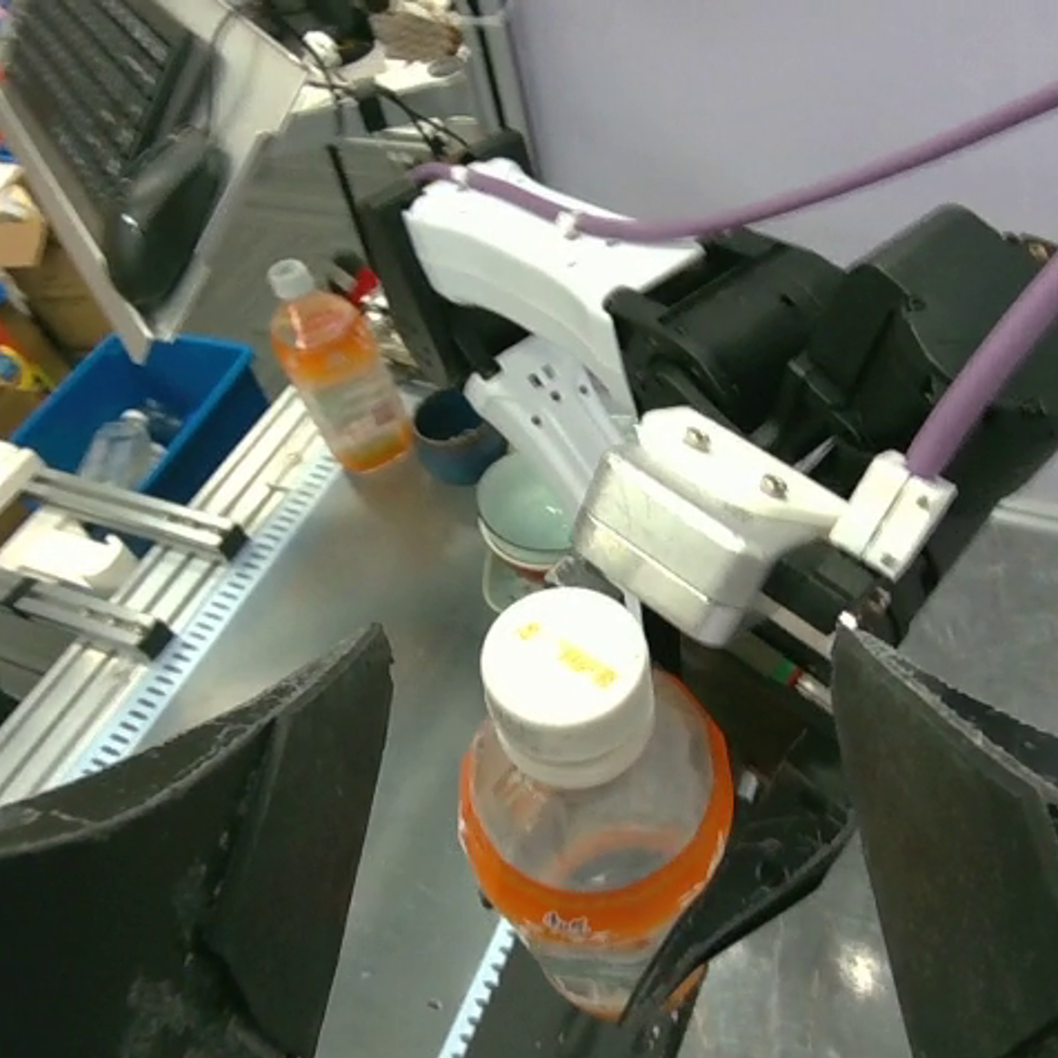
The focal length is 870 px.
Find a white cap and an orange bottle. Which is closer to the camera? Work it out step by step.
White cap: pixel (565, 661), depth: about 15.0 cm
Orange bottle: pixel (323, 338), depth: about 71.8 cm
Depths: 15.0 < 71.8
Closer to the camera: white cap
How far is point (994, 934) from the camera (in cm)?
8.7
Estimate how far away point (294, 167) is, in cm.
282.0
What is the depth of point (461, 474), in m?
0.790
